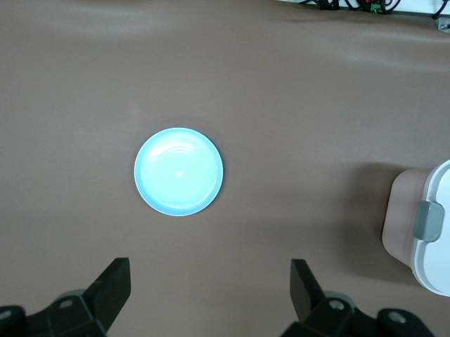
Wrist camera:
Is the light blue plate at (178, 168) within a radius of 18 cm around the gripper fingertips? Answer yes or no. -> no
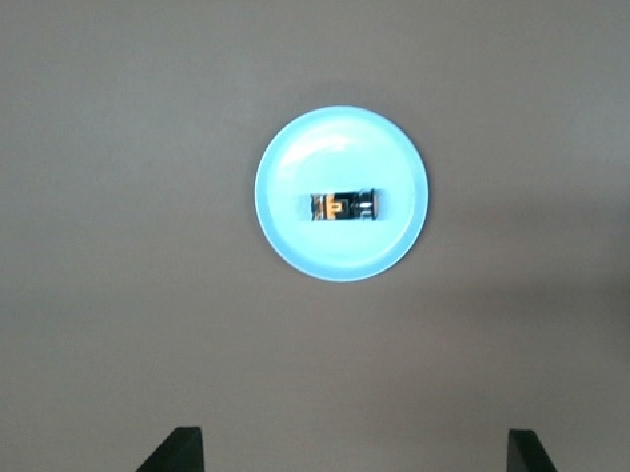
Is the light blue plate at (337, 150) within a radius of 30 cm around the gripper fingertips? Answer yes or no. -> no
